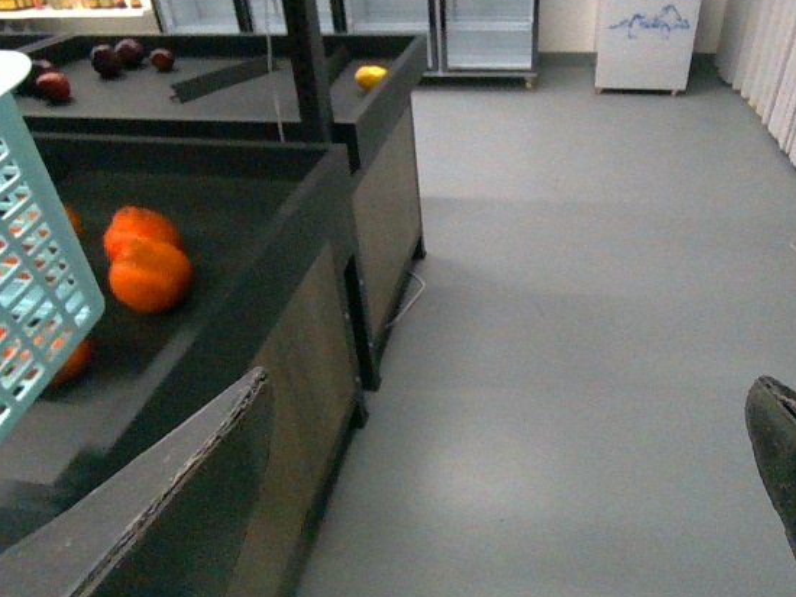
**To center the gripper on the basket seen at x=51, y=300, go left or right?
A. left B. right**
A. left

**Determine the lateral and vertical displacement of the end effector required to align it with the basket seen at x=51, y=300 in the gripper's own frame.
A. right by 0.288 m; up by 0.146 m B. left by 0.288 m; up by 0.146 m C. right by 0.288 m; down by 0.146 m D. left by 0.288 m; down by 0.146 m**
D. left by 0.288 m; down by 0.146 m

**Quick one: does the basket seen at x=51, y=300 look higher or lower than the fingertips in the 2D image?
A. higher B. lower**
A. higher

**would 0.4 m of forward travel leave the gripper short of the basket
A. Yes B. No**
B. No

